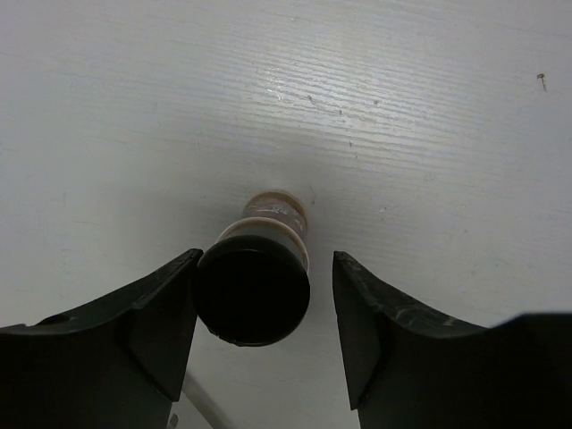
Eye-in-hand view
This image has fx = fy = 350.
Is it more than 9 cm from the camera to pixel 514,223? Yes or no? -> Yes.
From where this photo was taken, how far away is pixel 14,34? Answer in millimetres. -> Somewhere near 206 mm.
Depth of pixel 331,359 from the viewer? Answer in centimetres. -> About 23.8 cm.
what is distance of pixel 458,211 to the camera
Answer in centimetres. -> Depth: 20.9 cm.
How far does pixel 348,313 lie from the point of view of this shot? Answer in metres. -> 0.112 m, roughly.
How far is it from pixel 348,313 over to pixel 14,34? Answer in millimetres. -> It comes to 245 mm.
